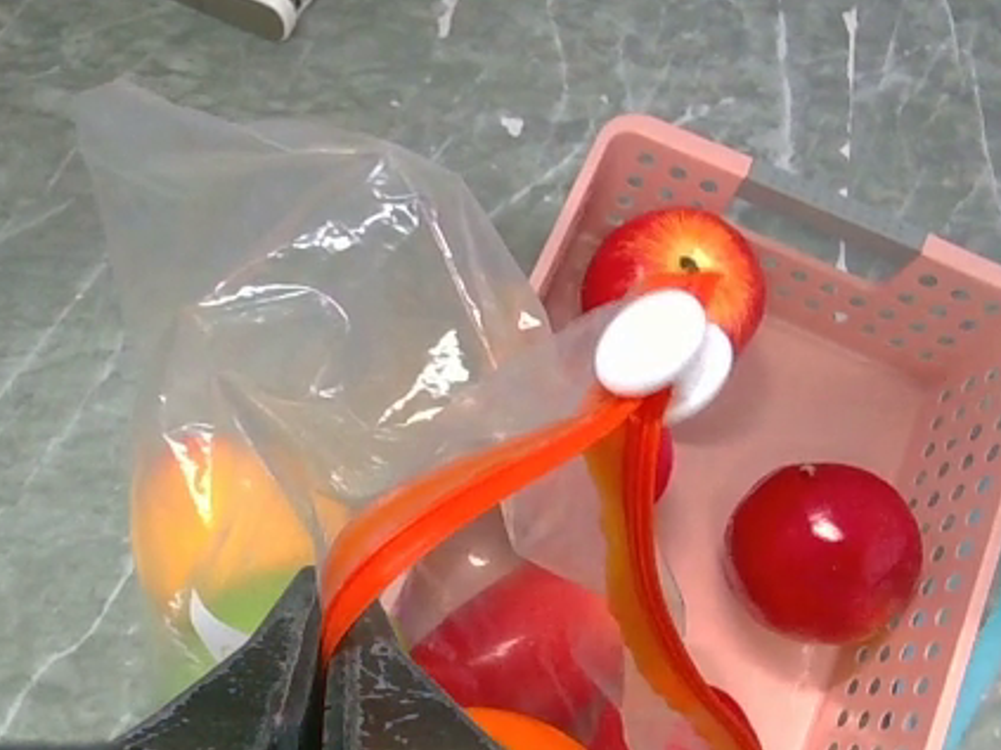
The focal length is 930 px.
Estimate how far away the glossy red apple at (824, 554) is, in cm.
38.7
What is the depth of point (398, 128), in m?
0.486
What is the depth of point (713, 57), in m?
0.504
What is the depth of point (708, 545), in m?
0.433
